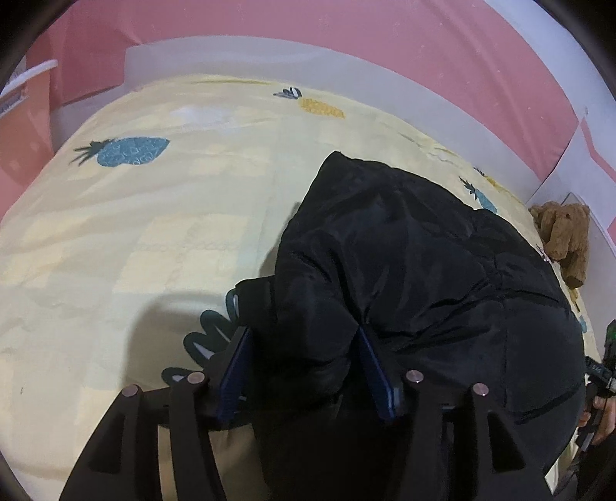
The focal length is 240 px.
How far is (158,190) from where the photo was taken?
192 mm

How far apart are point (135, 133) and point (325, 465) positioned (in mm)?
422

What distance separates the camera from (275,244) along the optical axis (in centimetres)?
20.1

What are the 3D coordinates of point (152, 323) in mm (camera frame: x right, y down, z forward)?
(-99, 35, 127)

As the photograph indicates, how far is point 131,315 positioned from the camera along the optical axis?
12.4 centimetres

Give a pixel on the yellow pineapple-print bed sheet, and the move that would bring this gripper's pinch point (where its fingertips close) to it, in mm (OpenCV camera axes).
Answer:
(153, 231), offset (-126, -66, 35)

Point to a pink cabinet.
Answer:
(24, 116)

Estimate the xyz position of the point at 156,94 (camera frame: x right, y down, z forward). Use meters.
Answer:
(-0.314, -0.369, 0.321)

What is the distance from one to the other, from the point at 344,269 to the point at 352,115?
53.7cm

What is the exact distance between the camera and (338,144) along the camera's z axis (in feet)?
1.219

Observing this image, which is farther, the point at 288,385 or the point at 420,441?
the point at 288,385

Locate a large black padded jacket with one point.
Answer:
(416, 261)

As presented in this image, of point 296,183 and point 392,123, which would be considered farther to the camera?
point 392,123

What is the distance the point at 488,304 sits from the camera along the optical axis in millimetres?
139

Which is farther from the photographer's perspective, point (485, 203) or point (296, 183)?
point (485, 203)

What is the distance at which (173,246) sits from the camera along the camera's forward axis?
0.166 m

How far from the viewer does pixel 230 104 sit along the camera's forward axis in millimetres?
355

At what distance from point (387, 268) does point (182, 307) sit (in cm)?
13.3

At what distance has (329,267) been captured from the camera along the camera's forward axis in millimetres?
126

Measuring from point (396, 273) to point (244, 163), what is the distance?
221mm
